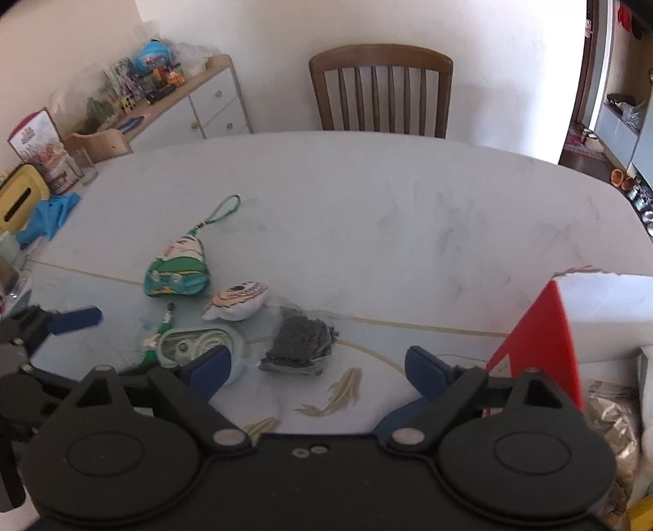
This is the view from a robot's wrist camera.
> What's the distance from my viewpoint to pixel (164, 132)? In cm, please.
67.7 cm.
> From the camera, how far is pixel (224, 209)? In cm, please.
34.9 cm.
> In this photo, does pixel (176, 146) lie less than 20 cm from the point the shot was taken from? True or false?
False.
> Which of pixel (211, 377) and pixel (375, 40) is at the greater distance from the camera?
Pixel (375, 40).
